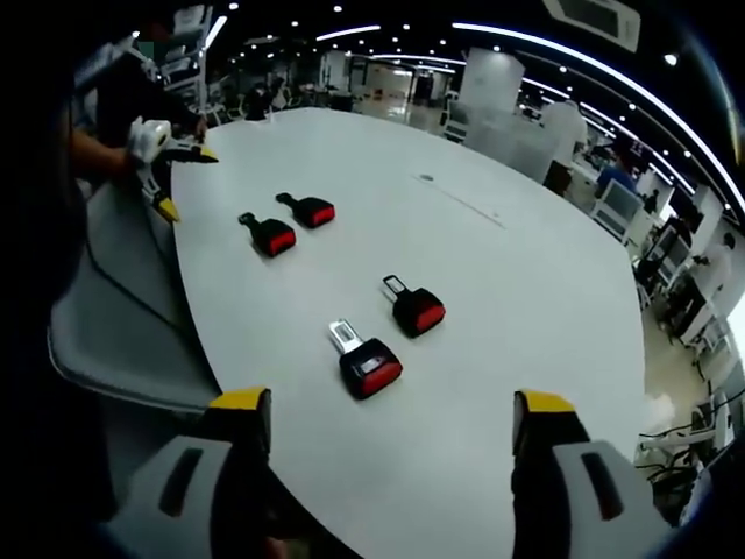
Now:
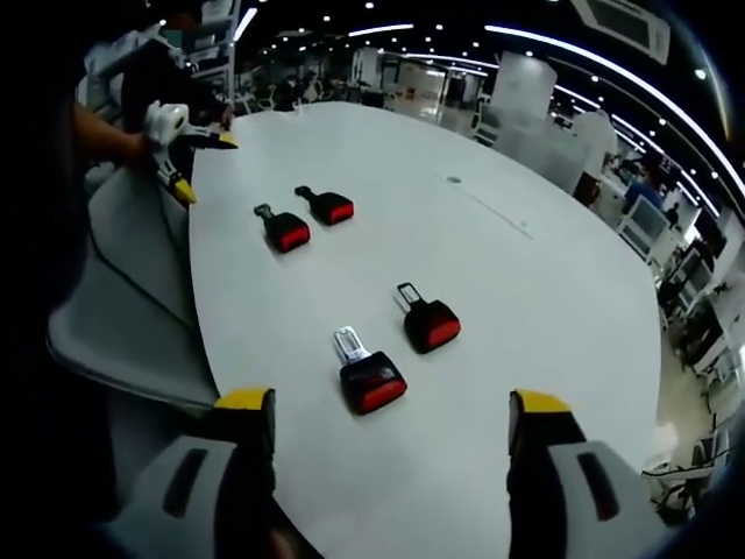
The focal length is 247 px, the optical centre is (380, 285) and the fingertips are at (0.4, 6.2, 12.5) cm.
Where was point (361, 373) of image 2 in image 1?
[358, 360]
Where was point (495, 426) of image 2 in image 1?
[489, 401]
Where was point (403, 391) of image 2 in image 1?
[399, 373]
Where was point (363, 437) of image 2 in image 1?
[365, 420]
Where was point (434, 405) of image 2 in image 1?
[429, 384]
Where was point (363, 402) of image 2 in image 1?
[363, 387]
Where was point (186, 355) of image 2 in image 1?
[184, 358]
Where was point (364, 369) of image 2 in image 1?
[361, 356]
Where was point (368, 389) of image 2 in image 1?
[366, 375]
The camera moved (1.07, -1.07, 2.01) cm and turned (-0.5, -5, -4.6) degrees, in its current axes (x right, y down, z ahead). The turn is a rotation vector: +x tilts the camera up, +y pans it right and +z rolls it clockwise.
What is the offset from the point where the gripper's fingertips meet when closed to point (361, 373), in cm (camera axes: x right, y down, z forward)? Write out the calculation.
In image 1: (358, 360)
Lens distortion: too large to triangulate
Depth by eye ≈ 20.7 cm
Right of the camera ≈ -1.7 cm
Down from the camera ≈ 7.8 cm
From the fingertips = (right, down, depth) − fingertips = (-1.7, 7.8, 20.7) − (0.4, 6.2, 12.5) = (-2.1, 1.6, 8.2) cm
Would the fingertips close on that exact spot? no
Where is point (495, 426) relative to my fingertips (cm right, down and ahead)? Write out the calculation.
In image 1: (489, 401)
Lens distortion: too large to triangulate
Depth by eye ≈ 20.2 cm
Right of the camera ≈ 11.7 cm
Down from the camera ≈ 14.5 cm
From the fingertips = (right, down, depth) − fingertips = (11.7, 14.5, 20.2) − (0.4, 6.2, 12.5) = (11.3, 8.3, 7.7) cm
Would the fingertips close on that exact spot? no
